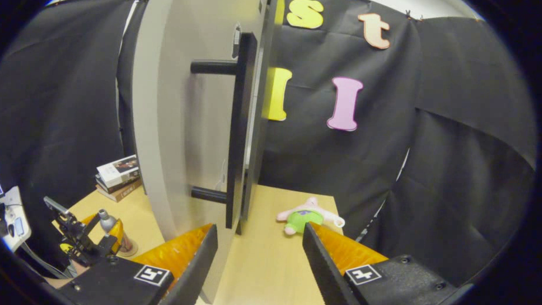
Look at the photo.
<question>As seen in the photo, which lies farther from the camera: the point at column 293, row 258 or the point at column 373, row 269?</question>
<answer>the point at column 293, row 258</answer>
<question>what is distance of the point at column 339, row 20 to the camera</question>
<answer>~67.8 centimeters</answer>
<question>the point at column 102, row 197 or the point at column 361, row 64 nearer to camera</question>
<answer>the point at column 102, row 197</answer>
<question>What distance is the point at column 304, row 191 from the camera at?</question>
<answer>~98.6 centimeters</answer>
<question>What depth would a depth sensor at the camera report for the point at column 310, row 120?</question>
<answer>~86.8 centimeters</answer>
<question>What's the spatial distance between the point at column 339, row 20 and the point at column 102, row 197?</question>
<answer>~145.8 centimeters</answer>
